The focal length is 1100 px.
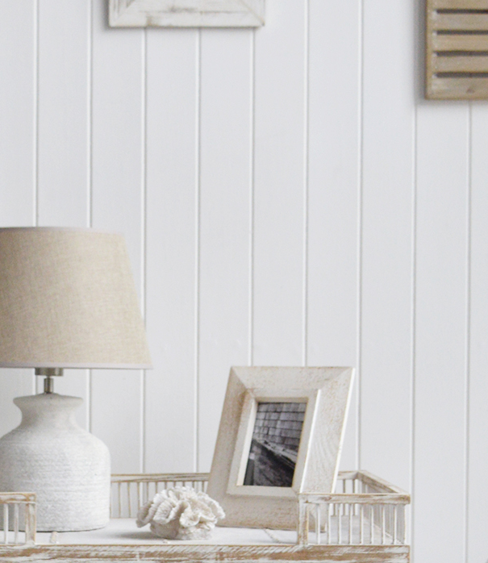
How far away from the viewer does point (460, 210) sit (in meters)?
2.29

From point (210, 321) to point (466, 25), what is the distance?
0.76 meters

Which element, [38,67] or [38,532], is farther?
[38,67]

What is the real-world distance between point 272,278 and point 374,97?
0.41m

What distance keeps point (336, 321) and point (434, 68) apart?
0.52 metres

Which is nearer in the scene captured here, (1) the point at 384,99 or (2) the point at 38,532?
(2) the point at 38,532

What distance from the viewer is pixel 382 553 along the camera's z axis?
1.70 metres

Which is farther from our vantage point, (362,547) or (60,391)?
(60,391)

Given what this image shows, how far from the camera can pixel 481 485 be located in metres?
2.24

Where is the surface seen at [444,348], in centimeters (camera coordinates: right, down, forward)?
(40, 14, 226)

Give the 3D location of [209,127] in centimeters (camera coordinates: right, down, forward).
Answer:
(-7, -30, 225)

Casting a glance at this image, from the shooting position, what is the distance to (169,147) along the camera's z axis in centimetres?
224

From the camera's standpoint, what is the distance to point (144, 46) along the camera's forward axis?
2251 mm

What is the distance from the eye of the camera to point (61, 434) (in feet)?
5.99

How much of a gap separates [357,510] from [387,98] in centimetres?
90

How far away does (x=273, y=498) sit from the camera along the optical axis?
1.87m

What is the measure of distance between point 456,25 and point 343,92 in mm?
251

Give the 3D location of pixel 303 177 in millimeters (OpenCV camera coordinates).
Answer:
(115, -203, 2267)

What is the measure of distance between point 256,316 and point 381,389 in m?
0.29

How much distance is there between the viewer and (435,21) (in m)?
2.30

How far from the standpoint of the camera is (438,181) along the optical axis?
229cm
